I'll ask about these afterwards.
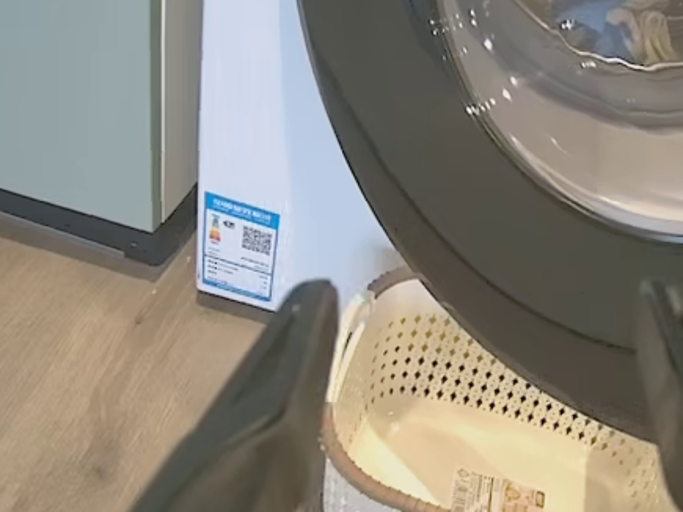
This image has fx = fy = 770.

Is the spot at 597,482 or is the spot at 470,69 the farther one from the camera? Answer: The spot at 597,482
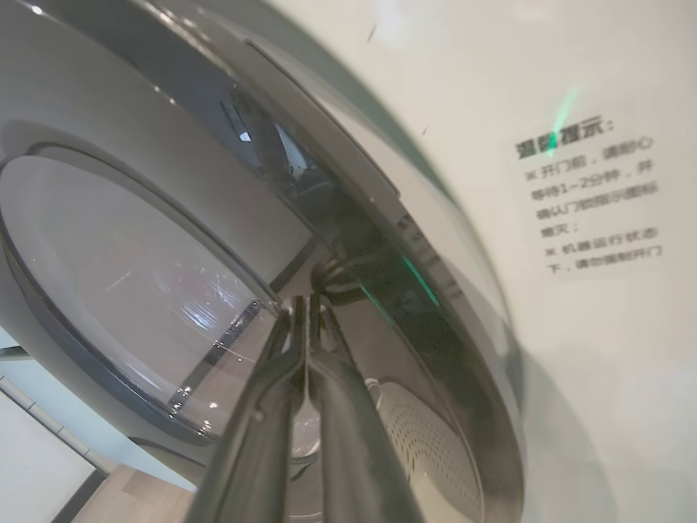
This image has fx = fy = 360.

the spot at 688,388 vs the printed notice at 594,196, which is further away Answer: The spot at 688,388
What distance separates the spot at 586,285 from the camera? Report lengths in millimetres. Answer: 99 mm
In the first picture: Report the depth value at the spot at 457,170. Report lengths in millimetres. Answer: 475 mm
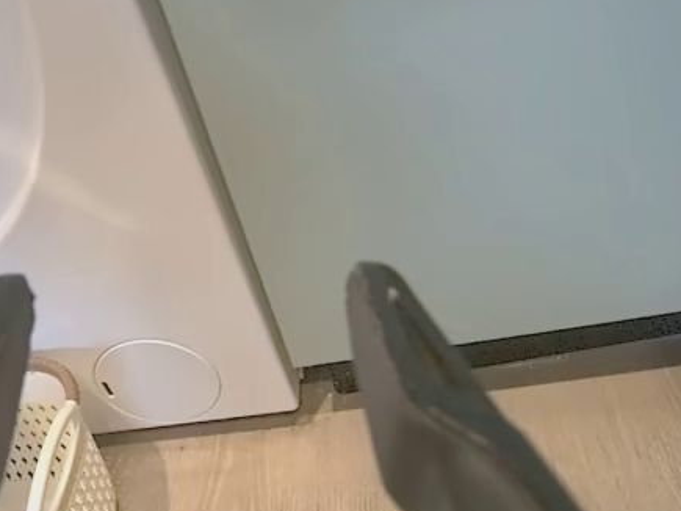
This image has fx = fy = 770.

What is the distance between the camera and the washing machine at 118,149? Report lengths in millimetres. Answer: 493 mm
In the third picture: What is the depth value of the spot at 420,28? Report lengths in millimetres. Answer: 455 mm
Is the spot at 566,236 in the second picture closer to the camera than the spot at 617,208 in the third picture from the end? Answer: Yes
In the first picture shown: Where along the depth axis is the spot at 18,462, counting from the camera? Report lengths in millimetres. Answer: 669 mm
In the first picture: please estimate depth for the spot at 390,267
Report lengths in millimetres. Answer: 686 mm
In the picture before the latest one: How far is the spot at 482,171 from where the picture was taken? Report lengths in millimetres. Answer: 87 mm
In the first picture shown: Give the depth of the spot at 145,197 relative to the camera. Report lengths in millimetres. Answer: 716 mm
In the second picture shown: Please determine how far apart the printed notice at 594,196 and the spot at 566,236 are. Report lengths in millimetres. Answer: 11 mm
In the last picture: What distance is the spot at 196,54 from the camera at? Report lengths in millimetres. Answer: 451 mm
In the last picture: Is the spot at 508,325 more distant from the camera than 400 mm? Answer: Yes
